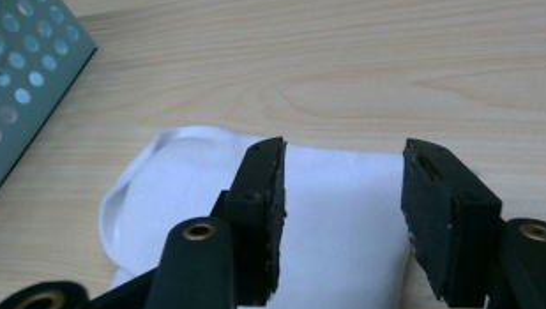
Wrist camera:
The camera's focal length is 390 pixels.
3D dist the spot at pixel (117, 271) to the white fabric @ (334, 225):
10.1 centimetres
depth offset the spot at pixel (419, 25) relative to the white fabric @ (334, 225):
6.3 centimetres
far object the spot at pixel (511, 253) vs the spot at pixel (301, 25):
The spot at pixel (301, 25)
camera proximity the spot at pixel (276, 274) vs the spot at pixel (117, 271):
The spot at pixel (276, 274)
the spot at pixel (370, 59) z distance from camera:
20.4 centimetres
